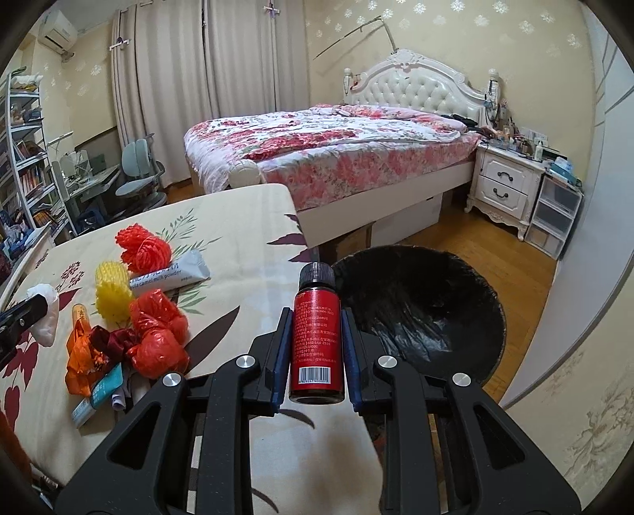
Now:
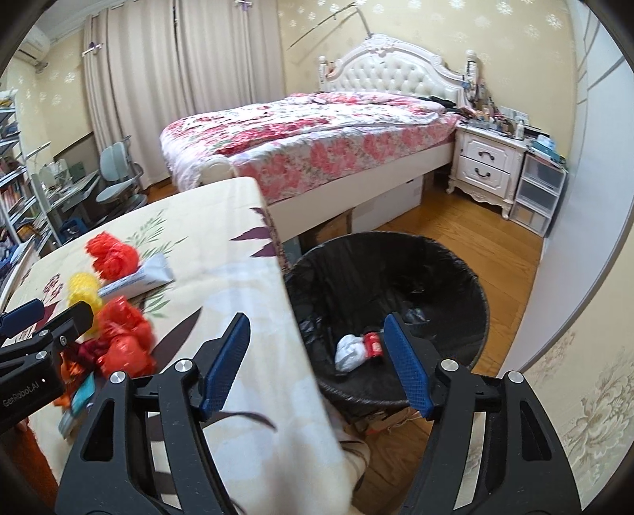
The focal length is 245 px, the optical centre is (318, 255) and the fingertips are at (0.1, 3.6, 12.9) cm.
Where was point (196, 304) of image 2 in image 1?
[234, 302]
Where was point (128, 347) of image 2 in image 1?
[164, 340]
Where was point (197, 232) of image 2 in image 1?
[232, 233]
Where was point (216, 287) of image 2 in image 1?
[254, 287]
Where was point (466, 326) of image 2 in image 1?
[483, 342]
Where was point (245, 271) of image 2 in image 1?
[283, 274]
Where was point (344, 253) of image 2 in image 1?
[371, 264]
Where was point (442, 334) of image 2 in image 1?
[459, 350]
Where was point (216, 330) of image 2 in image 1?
[257, 327]
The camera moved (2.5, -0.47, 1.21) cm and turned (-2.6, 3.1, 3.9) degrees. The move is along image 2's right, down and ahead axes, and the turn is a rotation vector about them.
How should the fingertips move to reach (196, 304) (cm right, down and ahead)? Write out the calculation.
Match in image 1: (234, 302)
Lens distortion: too large to triangulate
Depth ≈ 20.9 cm
Right of the camera ≈ -11.5 cm
Down from the camera ≈ 4.6 cm
From the fingertips = (right, down, depth) − fingertips = (-11.5, 4.6, 20.9) − (0.1, 3.6, 12.9) = (-11.6, 1.0, 8.0) cm
Between the fingers? no
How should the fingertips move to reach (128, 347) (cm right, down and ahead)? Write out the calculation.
Match in image 1: (164, 340)
Lens distortion: too large to triangulate
Depth ≈ 13.2 cm
Right of the camera ≈ -14.2 cm
Down from the camera ≈ 6.9 cm
From the fingertips = (right, down, depth) − fingertips = (-14.2, 6.9, 13.2) − (0.1, 3.6, 12.9) = (-14.3, 3.3, 0.3) cm
Between the fingers? no
